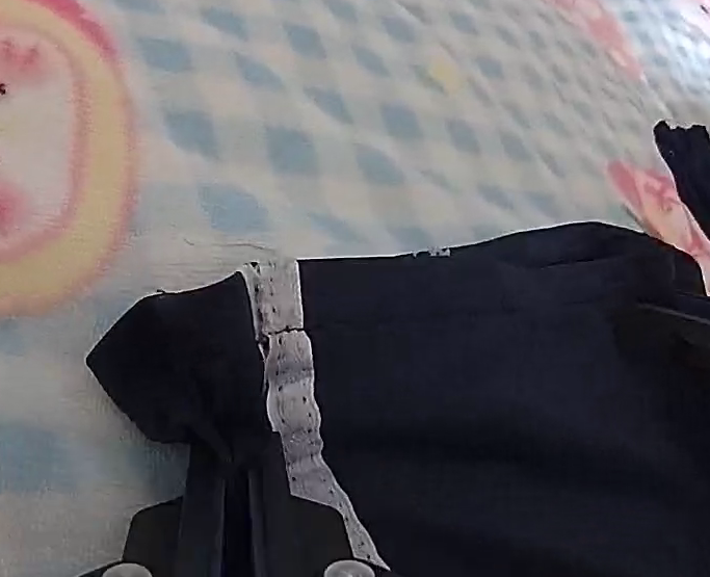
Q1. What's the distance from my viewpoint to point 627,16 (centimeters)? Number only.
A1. 55

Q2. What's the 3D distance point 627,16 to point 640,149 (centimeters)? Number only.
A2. 27

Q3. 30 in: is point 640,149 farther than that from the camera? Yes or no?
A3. no

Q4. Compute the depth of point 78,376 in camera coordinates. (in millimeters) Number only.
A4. 104

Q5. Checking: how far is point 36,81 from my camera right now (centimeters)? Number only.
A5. 13

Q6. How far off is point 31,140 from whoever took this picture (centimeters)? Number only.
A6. 12

